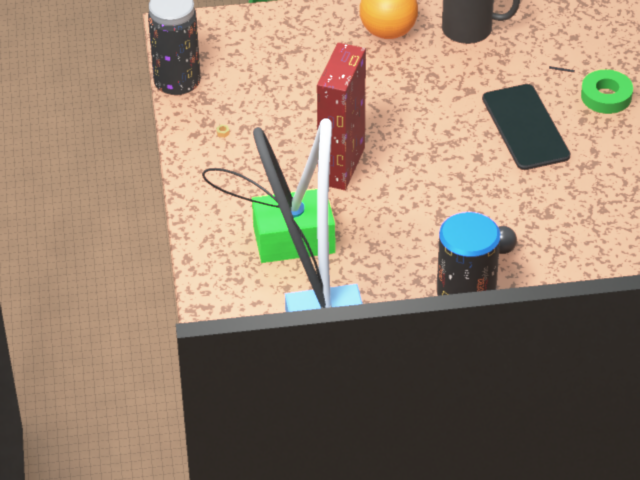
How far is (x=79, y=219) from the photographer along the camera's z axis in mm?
3956

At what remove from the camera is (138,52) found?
429.1 cm

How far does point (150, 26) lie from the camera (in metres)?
2.770

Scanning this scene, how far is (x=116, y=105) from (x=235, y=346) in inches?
82.27

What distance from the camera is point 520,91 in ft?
9.288

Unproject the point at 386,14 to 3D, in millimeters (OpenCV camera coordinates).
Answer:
(92, -312, 2867)

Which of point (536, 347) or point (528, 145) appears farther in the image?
point (528, 145)

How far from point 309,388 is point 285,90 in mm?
732

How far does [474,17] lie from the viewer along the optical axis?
2.879 m

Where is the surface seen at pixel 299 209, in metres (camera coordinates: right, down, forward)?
(-0.026, -0.038, 2.602)

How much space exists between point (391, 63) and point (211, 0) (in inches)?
62.09

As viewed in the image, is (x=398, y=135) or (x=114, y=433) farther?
(x=114, y=433)

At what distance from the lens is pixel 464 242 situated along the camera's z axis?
2.493m

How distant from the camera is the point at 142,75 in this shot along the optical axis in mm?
4241

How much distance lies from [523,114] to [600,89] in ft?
0.409

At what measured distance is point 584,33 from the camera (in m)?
2.926

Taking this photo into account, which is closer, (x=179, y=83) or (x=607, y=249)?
(x=607, y=249)
